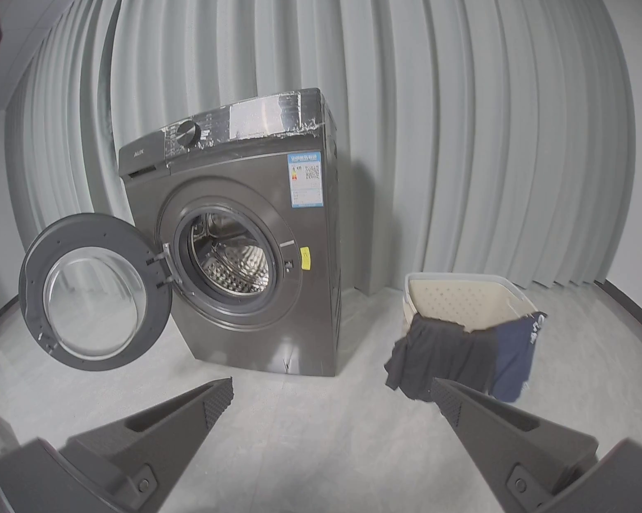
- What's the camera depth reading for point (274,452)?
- approx. 45.6 centimetres
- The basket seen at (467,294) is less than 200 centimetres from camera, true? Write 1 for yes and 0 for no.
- 1
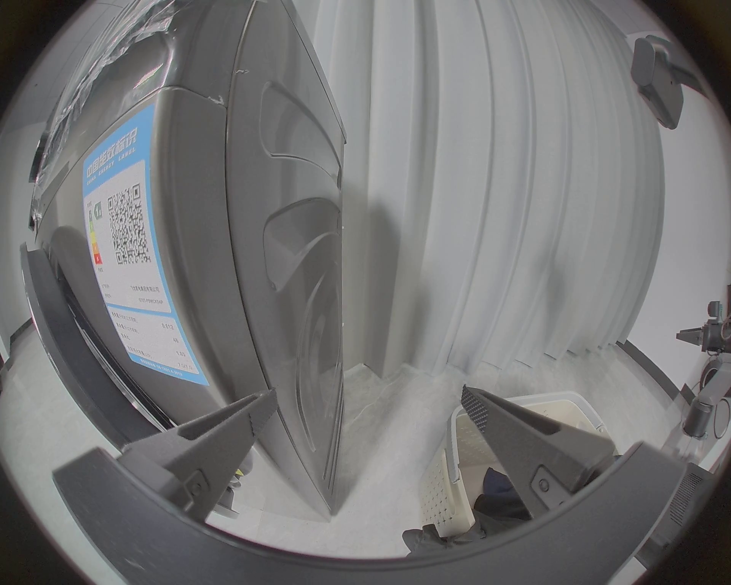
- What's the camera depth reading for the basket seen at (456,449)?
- approx. 24.6 centimetres
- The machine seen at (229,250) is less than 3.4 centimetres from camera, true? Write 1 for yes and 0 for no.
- 0
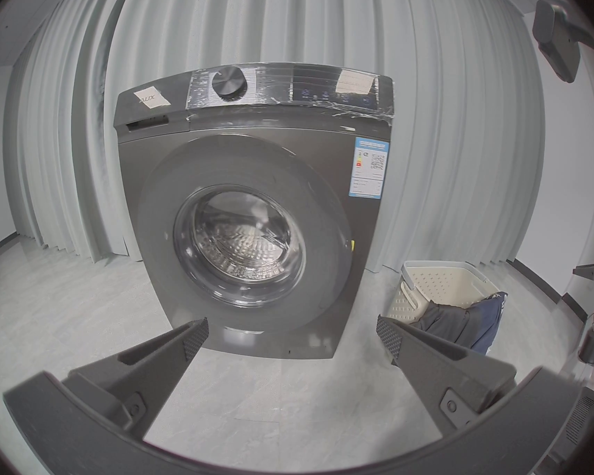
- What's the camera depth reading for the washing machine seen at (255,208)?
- approx. 36.4 centimetres
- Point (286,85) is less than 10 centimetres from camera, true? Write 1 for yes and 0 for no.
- 0
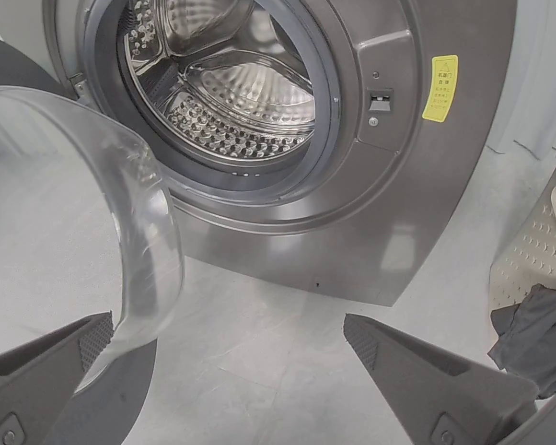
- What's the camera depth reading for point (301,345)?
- approx. 51.4 centimetres
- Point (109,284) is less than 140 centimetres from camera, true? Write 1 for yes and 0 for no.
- 1
